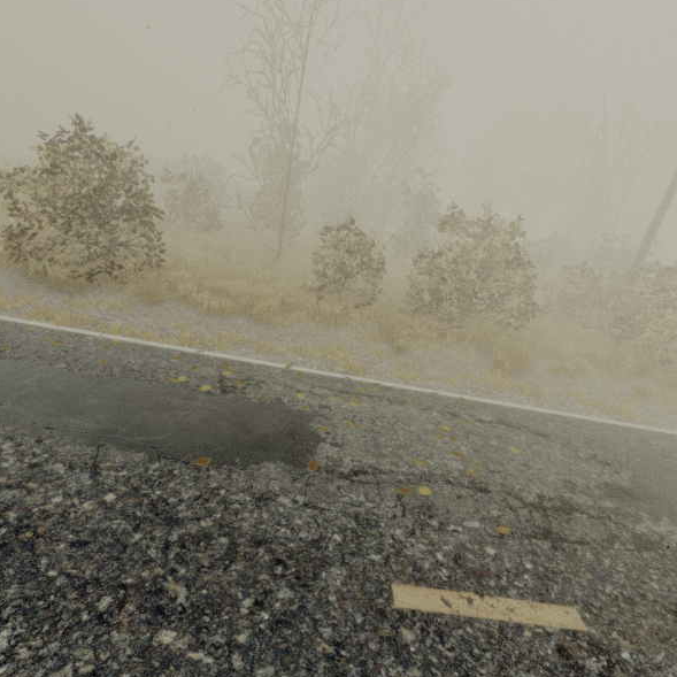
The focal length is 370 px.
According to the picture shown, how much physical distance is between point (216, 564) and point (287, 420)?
200 centimetres

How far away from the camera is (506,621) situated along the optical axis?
9.16ft

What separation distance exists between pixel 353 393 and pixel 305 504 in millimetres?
2390

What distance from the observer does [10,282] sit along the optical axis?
289 inches

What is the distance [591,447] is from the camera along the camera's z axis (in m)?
5.56

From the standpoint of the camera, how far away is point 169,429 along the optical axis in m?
3.94

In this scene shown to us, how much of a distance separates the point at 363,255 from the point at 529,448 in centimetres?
679

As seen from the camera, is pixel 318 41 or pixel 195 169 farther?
pixel 195 169

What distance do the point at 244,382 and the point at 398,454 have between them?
91.2 inches

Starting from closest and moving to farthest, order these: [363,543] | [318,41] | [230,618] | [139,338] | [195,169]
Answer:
[230,618] < [363,543] < [139,338] < [318,41] < [195,169]

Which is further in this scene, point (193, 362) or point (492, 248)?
point (492, 248)

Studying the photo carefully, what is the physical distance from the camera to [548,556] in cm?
344

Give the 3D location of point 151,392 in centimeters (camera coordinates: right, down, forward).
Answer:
(-234, 67, 452)

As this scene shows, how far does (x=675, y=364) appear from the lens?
10.6m

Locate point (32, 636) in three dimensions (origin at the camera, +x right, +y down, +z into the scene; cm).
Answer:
(-176, 171, 209)

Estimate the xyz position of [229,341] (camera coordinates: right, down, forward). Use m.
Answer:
(-2.06, 0.06, 6.86)

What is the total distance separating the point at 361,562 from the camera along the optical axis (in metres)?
2.97

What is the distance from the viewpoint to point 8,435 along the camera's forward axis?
339cm

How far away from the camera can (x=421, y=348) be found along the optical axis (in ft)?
27.9

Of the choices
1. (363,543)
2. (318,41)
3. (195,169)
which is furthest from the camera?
(195,169)

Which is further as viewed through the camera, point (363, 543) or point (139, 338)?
point (139, 338)

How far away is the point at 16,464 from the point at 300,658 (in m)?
2.81
